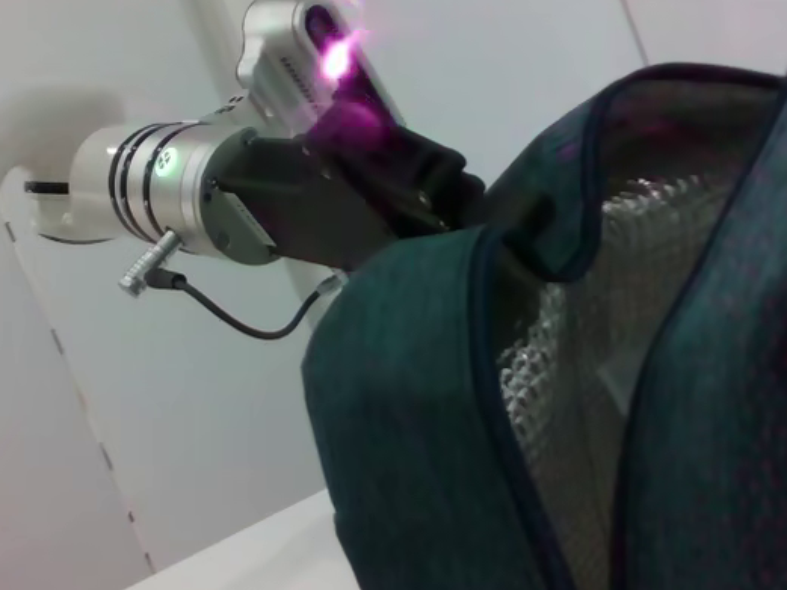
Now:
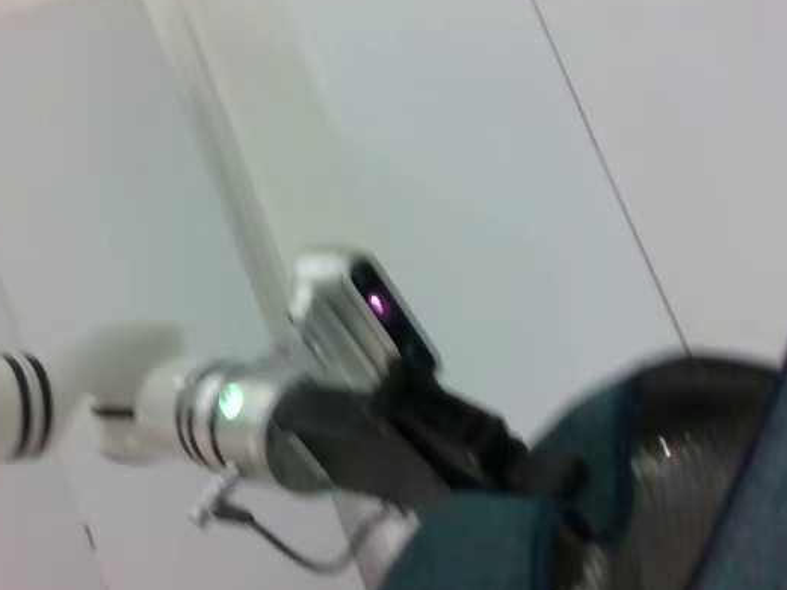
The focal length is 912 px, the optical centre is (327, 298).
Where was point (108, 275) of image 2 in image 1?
[58, 71]
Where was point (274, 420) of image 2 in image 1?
[211, 179]
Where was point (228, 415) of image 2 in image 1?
[162, 177]
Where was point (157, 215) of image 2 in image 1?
[108, 4]
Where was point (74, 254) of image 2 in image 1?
[20, 48]
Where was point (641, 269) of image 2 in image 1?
[627, 33]
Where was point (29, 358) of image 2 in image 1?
out of view
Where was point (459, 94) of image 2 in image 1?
out of view
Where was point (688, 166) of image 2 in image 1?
out of view
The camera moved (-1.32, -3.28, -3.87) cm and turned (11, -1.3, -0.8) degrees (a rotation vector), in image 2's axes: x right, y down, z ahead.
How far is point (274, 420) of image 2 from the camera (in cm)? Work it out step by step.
Match in image 1: (211, 179)
Lens distortion: small
Corrected for the turn = (211, 179) rotated by (-11, 1.3, 0.8) degrees = (233, 353)
Disparity in y = 353 − 420 = -67 px
Pixels from centre = 353 − 298 = 55 px
Depth = (focal length × move down − pixels from centre × move ahead) ÷ disparity = (912 × (-3.28) − 55 × (-3.87)) ÷ (-67) = (-2991.36 − (-212.85)) ÷ (-67) = -2778.51 ÷ (-67) = 41.5 cm
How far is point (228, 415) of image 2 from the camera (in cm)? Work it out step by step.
Match in image 1: (162, 177)
Lens distortion: small
Corrected for the turn = (162, 177) rotated by (-11, 1.3, 0.8) degrees = (185, 351)
Disparity in y = 351 − 415 = -64 px
Pixels from centre = 351 − 298 = 53 px
Depth = (focal length × move down − pixels from centre × move ahead) ÷ disparity = (912 × (-3.28) − 53 × (-3.87)) ÷ (-64) = (-2991.36 − (-205.11)) ÷ (-64) = -2786.25 ÷ (-64) = 43.5 cm
